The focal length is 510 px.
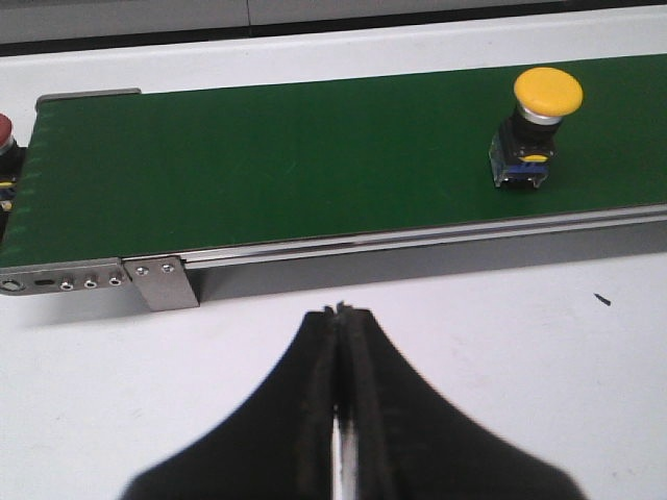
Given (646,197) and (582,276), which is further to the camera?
(582,276)

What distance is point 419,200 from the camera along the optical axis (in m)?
0.34

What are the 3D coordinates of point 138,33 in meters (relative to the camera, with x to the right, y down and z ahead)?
(-0.204, -0.201, 0.535)

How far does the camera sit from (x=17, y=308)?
1.210ft

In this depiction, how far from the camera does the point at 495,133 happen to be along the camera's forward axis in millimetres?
379

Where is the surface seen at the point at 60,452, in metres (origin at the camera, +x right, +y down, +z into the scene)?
(-0.167, 0.138, 0.315)

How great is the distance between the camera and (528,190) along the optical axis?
350mm

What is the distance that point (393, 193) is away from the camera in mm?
347

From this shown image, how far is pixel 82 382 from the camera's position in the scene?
340 mm

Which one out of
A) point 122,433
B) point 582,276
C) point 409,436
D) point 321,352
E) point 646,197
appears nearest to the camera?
point 409,436

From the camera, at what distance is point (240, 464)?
6.1cm

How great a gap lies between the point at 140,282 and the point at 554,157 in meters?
0.30

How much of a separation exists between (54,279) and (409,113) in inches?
10.55

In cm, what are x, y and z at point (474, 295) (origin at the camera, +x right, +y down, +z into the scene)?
(10.5, 5.1, 38.3)

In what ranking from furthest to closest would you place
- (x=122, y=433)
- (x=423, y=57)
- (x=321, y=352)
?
(x=423, y=57) > (x=122, y=433) > (x=321, y=352)

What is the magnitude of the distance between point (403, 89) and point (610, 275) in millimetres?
214

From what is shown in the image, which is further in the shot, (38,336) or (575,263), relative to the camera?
(575,263)

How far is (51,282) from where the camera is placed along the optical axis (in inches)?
12.39

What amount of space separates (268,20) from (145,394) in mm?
395

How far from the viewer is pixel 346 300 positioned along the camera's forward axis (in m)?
0.38

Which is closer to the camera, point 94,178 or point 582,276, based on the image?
point 94,178

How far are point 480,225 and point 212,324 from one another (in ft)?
0.65

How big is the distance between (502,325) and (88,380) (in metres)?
0.29
